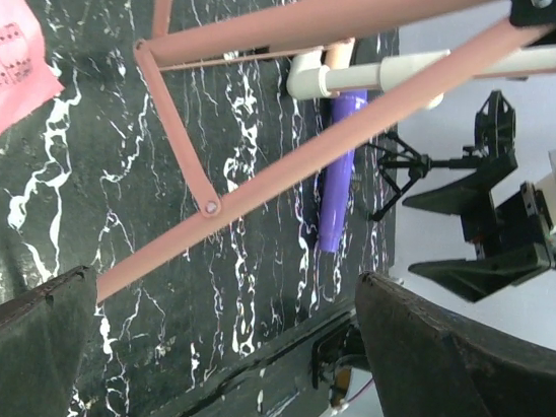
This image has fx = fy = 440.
Q1. In this picture, how far from the camera is pixel (361,129) in m? Just the number.
A1. 0.194

Q2. how far apart pixel (388,338) and pixel (254,274)
Report lengths in m. Just the number.
A2. 0.369

Q3. What distance separates pixel (348,78) from the camera in m? Just the number.
A3. 0.474

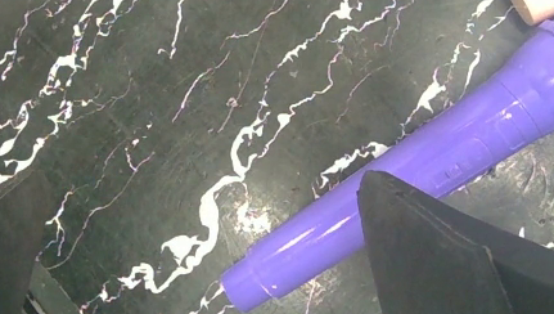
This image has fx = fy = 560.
Q4. In this picture, how far from the camera is pixel (3,203) in m? Just the number.
A4. 0.114

Q5. how far apart pixel (199,137) and pixel (251,143)
Report lengths in m. Just the number.
A5. 0.032

Q6. What distance separates pixel (199,137) from the camera in m? Just the number.
A6. 0.331

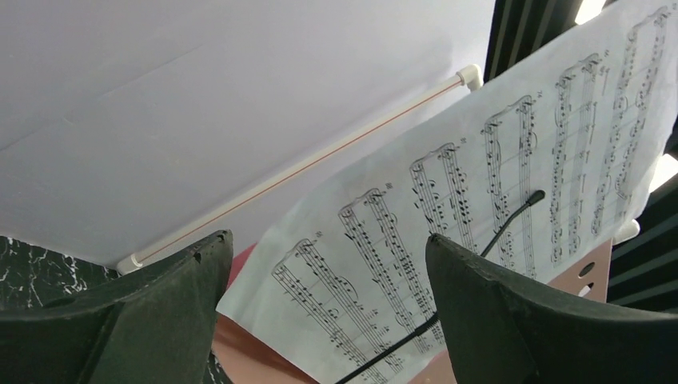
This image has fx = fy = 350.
Q7. In this picture, how far from the camera is pixel (673,194) in m? Just the number.
A7. 2.156

Q8. how far apart pixel (585,232) and pixel (673,194)
Report lengths in m. Just the number.
A8. 2.720

Q9. What distance separates pixel (74,64) from the camera in m? Just the number.
A9. 0.433

